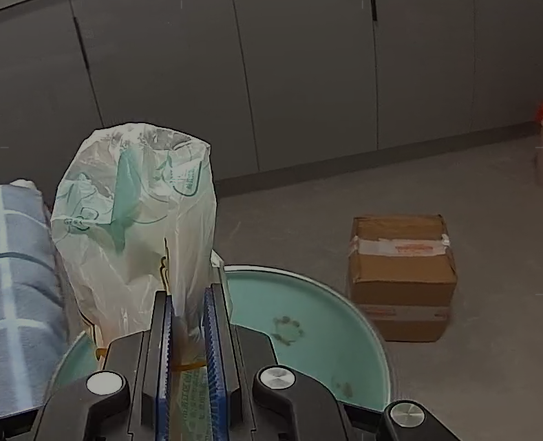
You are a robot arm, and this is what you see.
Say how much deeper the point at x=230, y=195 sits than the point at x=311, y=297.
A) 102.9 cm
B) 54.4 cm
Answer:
A)
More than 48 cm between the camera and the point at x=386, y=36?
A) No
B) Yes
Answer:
B)
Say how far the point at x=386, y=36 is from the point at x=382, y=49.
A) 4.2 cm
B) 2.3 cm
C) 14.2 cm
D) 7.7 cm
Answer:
A)
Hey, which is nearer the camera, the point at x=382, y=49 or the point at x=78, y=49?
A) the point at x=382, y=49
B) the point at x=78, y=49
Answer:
B)
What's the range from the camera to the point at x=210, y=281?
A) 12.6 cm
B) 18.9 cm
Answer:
A)
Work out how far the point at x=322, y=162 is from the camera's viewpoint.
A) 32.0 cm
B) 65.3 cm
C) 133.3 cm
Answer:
C)
